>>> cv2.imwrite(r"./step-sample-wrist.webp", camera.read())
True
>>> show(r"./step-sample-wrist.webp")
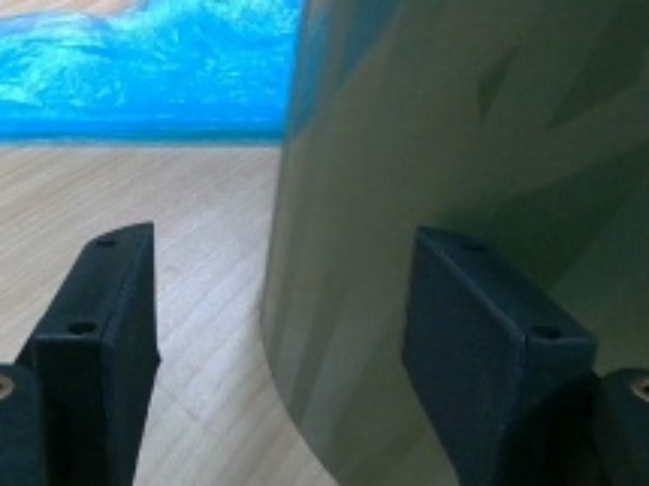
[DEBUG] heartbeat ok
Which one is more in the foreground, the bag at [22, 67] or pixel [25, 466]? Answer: Pixel [25, 466]
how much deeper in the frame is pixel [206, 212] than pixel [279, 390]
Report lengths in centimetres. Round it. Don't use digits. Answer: Four centimetres
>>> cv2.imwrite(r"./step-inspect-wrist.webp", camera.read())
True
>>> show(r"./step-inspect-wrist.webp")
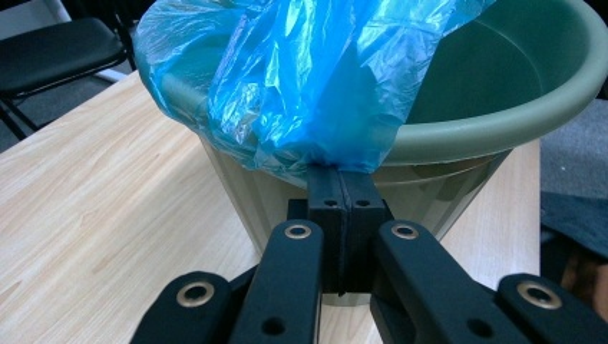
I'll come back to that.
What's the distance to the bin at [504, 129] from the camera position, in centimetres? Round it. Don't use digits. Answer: Ten centimetres
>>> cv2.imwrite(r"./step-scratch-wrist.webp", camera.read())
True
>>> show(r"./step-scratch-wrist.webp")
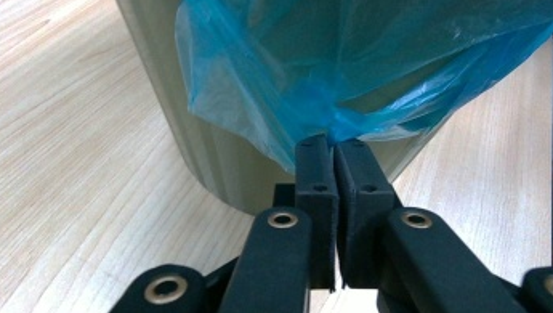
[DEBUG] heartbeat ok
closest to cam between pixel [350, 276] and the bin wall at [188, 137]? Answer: Pixel [350, 276]
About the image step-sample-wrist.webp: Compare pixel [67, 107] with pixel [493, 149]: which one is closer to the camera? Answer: Pixel [493, 149]
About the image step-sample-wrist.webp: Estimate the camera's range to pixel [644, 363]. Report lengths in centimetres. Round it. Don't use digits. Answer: Ten centimetres
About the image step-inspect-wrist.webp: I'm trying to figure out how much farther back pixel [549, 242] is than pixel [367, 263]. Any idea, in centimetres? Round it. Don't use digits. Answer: Twenty-four centimetres
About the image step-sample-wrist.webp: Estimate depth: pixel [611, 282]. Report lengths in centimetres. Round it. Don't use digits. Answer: Ten centimetres
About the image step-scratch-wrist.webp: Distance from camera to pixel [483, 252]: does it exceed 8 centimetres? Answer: Yep
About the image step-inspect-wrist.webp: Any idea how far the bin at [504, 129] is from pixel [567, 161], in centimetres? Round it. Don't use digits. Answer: One hundred forty-one centimetres
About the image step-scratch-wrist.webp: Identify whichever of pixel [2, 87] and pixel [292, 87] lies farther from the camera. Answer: Pixel [2, 87]
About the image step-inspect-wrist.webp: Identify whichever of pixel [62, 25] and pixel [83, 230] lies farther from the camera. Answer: Pixel [62, 25]
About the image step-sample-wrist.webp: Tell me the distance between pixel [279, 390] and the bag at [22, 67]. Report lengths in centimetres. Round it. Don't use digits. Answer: Eighteen centimetres
